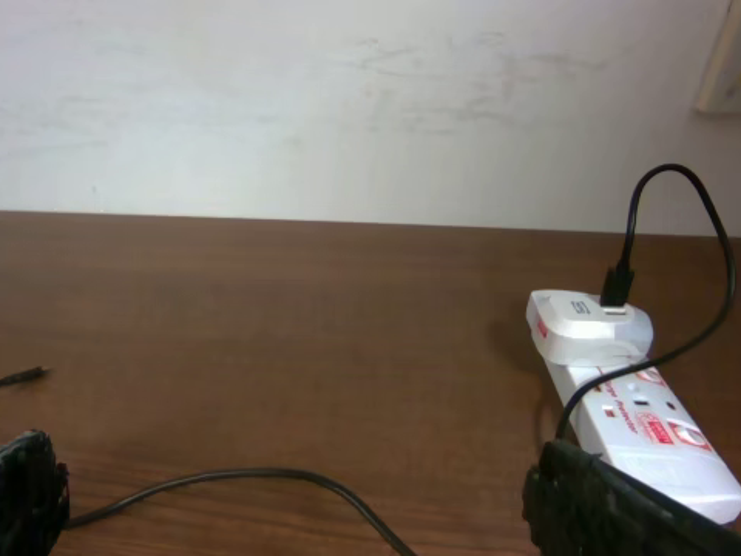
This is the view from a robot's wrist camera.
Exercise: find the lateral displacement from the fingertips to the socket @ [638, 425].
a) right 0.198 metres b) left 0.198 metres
a
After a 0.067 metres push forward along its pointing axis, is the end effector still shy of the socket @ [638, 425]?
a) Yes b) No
a
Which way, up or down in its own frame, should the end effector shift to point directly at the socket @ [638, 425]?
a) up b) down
b
